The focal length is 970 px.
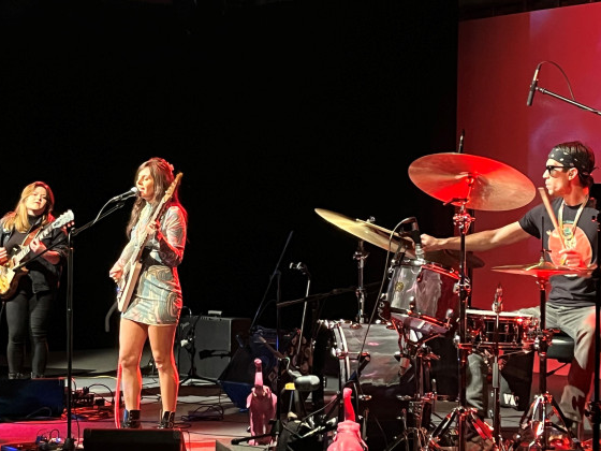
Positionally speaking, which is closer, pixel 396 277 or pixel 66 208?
pixel 396 277

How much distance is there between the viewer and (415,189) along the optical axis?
9.46 meters

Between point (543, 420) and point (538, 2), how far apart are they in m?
5.65

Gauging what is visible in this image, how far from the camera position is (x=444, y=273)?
5105mm

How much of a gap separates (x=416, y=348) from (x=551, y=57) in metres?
4.67

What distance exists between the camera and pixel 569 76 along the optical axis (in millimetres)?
8866

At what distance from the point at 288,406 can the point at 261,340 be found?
0.61m

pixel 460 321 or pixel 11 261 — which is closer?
pixel 460 321

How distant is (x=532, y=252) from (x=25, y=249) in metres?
4.49

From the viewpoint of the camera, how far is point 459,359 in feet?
16.1

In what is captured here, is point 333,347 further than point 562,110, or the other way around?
point 562,110

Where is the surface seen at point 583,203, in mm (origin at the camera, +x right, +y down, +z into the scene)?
(1605, -125, 5530)

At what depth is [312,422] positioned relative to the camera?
5493 mm

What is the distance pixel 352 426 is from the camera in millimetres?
4819

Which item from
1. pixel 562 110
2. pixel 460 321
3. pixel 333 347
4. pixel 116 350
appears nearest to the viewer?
pixel 460 321

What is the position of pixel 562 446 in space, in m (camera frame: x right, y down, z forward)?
(1.32, 1.11, 4.90)

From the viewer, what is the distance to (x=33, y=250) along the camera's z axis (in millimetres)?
7127

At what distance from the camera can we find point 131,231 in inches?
230

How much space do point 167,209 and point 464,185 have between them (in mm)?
1759

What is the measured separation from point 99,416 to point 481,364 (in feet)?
9.10

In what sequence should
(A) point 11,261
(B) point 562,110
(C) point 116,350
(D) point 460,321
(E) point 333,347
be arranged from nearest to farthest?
(D) point 460,321
(E) point 333,347
(A) point 11,261
(B) point 562,110
(C) point 116,350

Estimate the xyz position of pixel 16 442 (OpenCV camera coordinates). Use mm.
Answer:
(-1721, 1318, 5880)

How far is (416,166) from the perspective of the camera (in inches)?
190
